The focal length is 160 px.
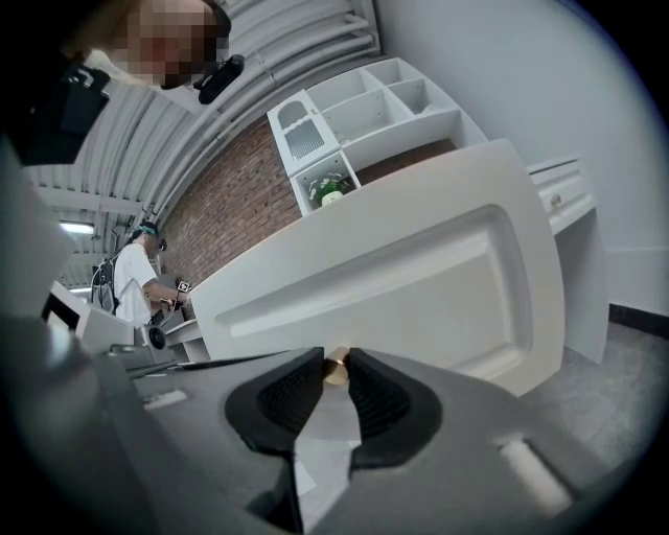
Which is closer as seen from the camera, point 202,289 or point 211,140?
point 202,289

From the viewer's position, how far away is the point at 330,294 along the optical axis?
11.4 cm

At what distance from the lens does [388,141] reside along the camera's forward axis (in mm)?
685

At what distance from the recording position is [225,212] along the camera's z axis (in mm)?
1288

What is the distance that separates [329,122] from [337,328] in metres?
1.134

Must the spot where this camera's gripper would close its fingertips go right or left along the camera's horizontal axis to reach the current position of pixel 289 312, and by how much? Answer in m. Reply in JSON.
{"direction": "left", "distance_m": 0.031}

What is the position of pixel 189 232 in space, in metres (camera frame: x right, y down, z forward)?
(-1.758, -0.421, 1.483)

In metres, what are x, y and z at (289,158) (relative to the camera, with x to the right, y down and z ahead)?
(-0.245, -0.578, 0.721)

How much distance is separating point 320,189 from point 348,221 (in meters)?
0.724

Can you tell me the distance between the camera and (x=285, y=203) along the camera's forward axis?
1103 mm

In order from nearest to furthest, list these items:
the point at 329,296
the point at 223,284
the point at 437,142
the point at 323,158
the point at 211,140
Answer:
the point at 329,296
the point at 223,284
the point at 323,158
the point at 437,142
the point at 211,140

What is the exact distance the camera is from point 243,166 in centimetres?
123.3

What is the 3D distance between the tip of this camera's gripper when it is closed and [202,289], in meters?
0.153

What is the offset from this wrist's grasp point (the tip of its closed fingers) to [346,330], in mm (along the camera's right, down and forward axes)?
(15, -7, 3)

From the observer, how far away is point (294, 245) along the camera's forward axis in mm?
114

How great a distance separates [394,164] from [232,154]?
162.7 cm

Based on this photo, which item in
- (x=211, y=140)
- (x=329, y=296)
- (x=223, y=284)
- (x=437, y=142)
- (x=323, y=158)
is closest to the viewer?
(x=329, y=296)

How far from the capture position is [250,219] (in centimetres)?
119.7

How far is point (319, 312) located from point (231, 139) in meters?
2.248

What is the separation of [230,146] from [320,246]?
213.5cm

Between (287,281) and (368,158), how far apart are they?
0.949m

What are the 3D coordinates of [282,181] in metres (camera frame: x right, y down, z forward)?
(-0.411, -0.672, 1.110)

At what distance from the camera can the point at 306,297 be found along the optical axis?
118 mm

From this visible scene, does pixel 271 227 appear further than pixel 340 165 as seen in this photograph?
Yes

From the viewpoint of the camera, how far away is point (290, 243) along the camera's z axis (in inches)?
4.55

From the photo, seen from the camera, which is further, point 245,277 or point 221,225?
point 221,225
